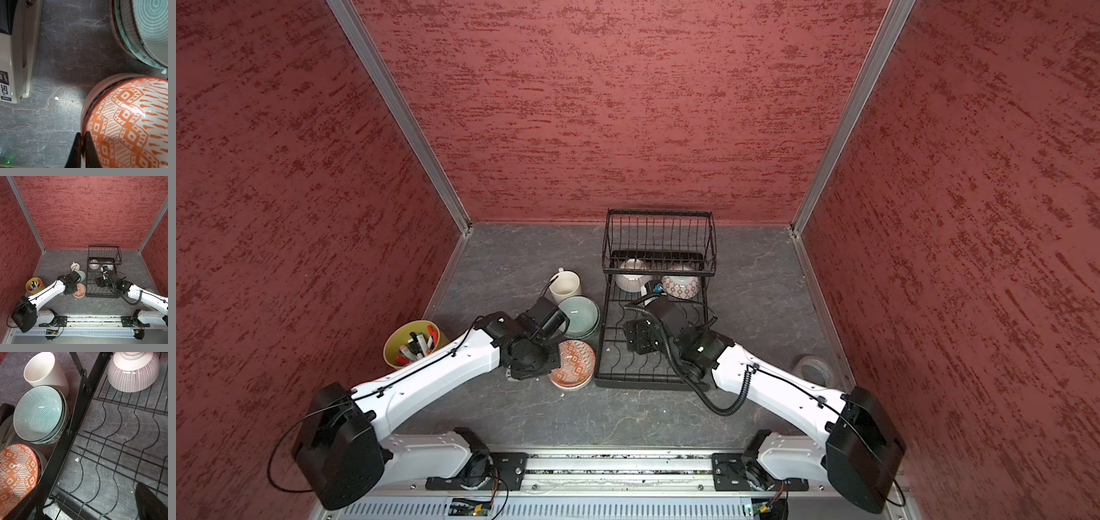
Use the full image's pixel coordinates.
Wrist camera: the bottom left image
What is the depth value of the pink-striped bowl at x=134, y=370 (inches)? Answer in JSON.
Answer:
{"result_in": 9.0}
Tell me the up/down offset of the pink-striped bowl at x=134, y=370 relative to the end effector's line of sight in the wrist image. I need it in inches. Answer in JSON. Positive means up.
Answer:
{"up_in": 2.9}
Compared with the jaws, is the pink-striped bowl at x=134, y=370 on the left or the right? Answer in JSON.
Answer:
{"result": "right"}
